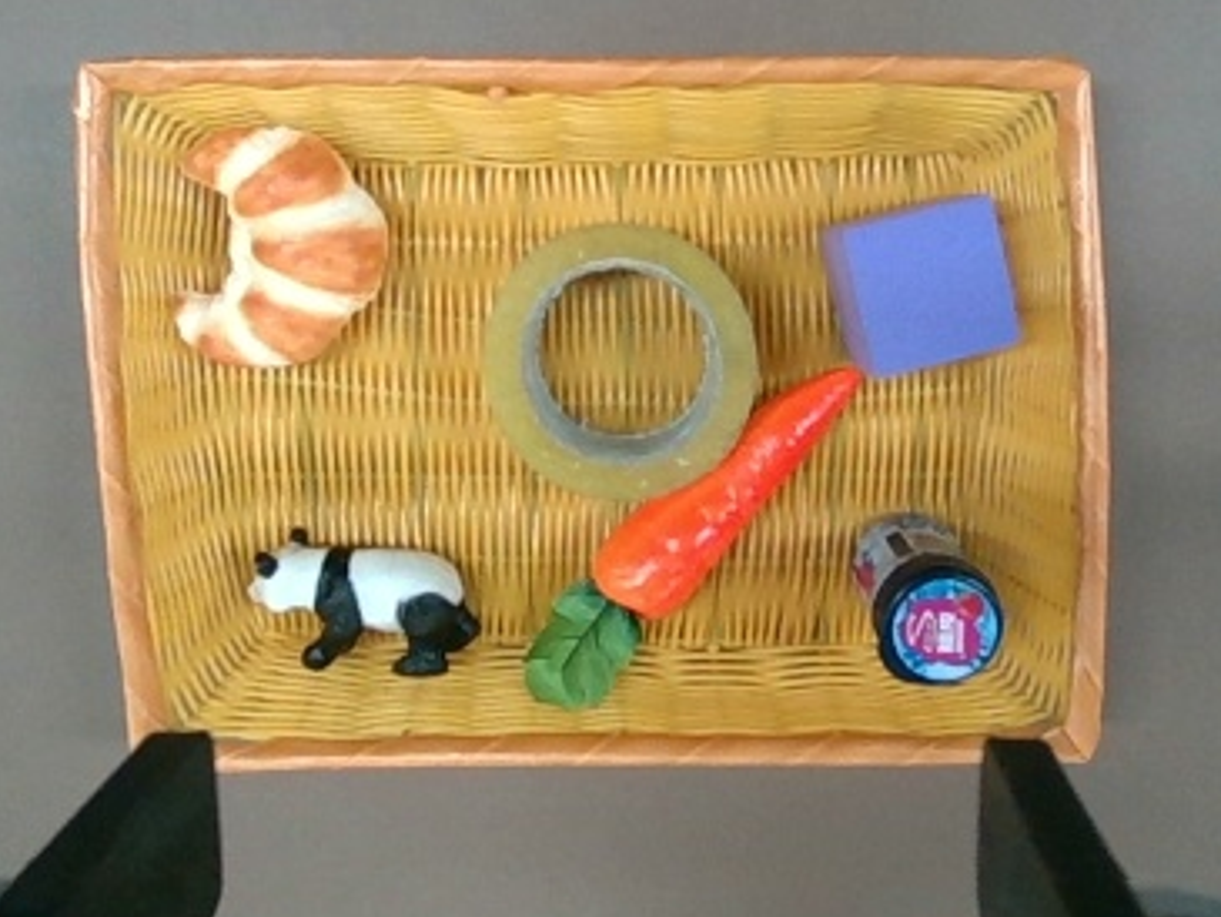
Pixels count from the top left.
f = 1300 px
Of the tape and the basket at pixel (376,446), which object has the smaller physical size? tape
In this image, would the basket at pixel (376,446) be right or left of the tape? left
